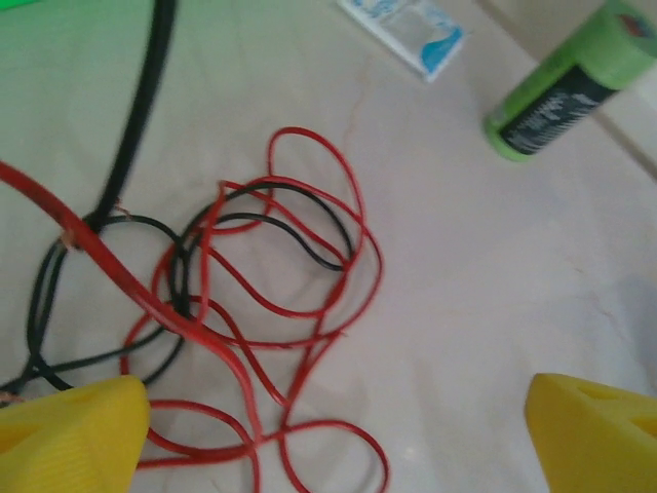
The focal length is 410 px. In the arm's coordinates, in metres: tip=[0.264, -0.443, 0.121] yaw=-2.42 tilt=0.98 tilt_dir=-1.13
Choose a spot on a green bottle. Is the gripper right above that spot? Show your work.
Green bottle: pixel (559, 98)
Spot straight below the gripper: (251, 421)
Gap right in the picture ≈ 0.176 m
Gap up in the picture ≈ 0.197 m
Picture right, in the arm's axes = (cos(yaw), sin(yaw)) = (cos(-2.42), sin(-2.42)) = (-0.751, -0.661)
Picture up, in the arm's axes = (-sin(yaw), cos(yaw)) = (0.661, -0.751)
Move = gap right · picture right + gap up · picture up = 0.176 · (-0.751, -0.661) + 0.197 · (0.661, -0.751) = (-0.002, -0.264) m
New position = tip + move = (0.264, -0.443) + (-0.002, -0.264) = (0.262, -0.707) m
Length of the move = √((-0.002)² + (-0.264)²) = 0.264 m
Lined up (within 0.02 m)? 0.264 ≥ 0.02, so no
